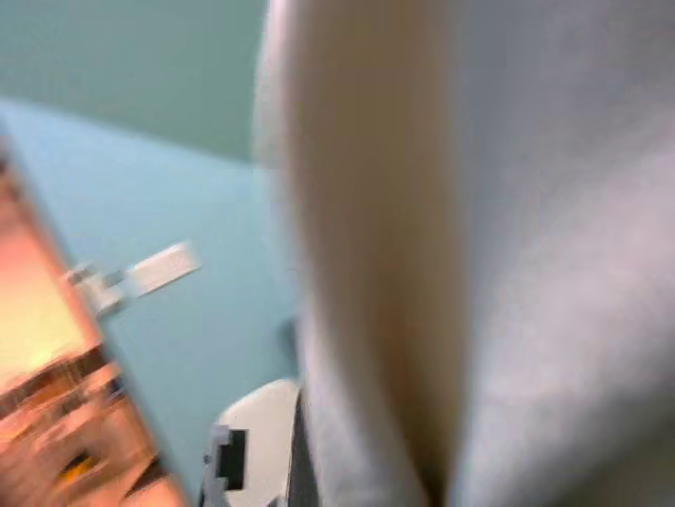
> What depth does the camera see the surface at (484, 224) at?
A: 0.03 m
B: 0.08 m
C: 0.05 m
D: 0.14 m
C
> How far does the surface at (300, 188) sit from the surface at (639, 455)?
A: 0.05 m
B: 0.03 m
A
> Depth reading at the white cloth at (475, 265)?
A: 0.09 m
B: 0.05 m
C: 0.02 m
D: 0.03 m
B
